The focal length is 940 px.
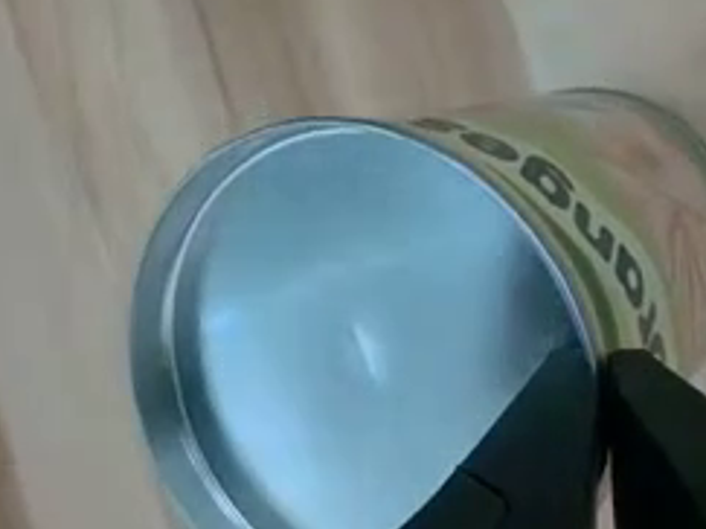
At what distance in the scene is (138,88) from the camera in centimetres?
25.8

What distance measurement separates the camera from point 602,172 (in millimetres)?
130

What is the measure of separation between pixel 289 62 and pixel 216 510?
0.132 meters

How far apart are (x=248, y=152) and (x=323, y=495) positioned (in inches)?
1.90

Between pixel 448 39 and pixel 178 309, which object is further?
pixel 448 39

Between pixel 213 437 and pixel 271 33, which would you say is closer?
pixel 213 437

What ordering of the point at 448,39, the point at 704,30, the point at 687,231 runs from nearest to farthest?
the point at 687,231 → the point at 704,30 → the point at 448,39

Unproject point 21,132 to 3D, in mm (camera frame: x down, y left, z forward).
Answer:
(-37, 89, 275)

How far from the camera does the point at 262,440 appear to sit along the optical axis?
0.447ft

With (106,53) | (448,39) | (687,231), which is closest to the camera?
(687,231)

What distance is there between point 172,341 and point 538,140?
57 millimetres

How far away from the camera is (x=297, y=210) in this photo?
0.126 m

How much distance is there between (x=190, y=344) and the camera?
136 mm

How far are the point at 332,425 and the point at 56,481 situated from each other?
0.171 meters

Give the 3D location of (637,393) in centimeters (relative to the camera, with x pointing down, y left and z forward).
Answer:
(1.3, -2.8, 9.1)

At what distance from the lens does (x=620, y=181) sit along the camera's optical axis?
5.21 inches

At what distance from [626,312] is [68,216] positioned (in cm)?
19.2

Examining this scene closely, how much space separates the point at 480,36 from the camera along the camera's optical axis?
217 mm

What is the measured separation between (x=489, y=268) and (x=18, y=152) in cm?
19.3

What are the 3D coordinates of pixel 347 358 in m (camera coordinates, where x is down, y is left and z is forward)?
(0.013, 0.000, 0.129)

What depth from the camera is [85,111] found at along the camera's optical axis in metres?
0.265

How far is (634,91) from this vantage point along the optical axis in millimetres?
203

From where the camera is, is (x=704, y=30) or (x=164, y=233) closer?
(x=164, y=233)
